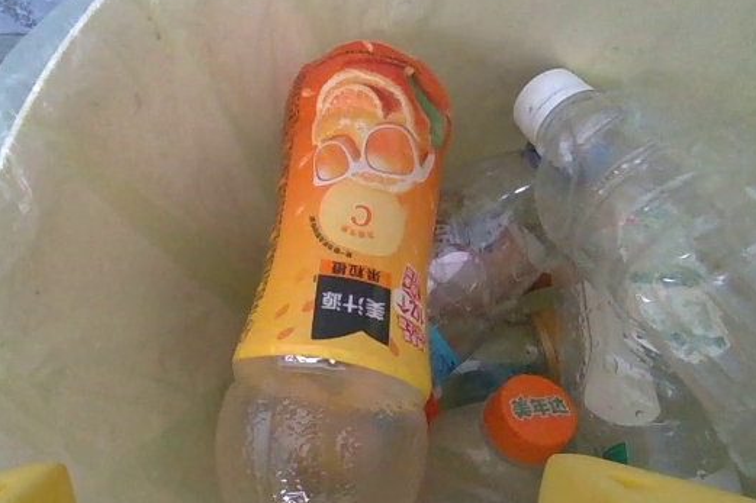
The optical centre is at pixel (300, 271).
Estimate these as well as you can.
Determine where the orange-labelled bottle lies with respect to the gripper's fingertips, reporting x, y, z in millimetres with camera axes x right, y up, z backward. (14, 53, -82)
